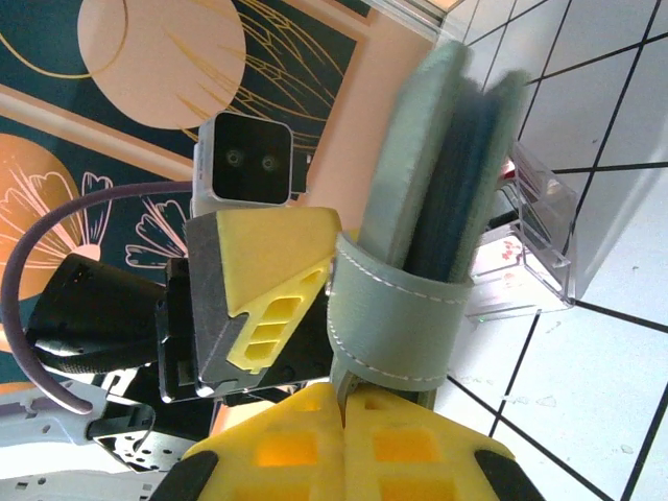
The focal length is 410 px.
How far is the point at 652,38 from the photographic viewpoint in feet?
0.981

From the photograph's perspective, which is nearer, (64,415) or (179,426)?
(179,426)

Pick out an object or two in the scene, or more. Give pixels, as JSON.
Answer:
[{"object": "clear plastic box", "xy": [528, 252]}]

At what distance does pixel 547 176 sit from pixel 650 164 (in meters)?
0.063

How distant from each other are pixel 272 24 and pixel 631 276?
0.664 metres

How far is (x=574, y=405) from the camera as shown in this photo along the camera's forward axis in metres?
0.262

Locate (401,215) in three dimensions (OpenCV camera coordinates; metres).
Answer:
(0.013, -0.007, 0.078)

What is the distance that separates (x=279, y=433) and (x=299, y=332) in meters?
0.112

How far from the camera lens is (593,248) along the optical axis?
0.286 meters

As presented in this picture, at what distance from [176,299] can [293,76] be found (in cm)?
63.8

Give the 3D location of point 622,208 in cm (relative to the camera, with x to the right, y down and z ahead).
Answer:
(19.5, -3.2, 27.6)

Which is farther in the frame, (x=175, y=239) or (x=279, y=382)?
(x=175, y=239)

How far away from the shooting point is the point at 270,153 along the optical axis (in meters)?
0.203

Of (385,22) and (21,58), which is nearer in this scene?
(21,58)

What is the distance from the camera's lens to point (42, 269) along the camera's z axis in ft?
2.109

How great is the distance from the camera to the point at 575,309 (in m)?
0.284

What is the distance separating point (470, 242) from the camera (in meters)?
0.079

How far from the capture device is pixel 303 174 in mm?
220
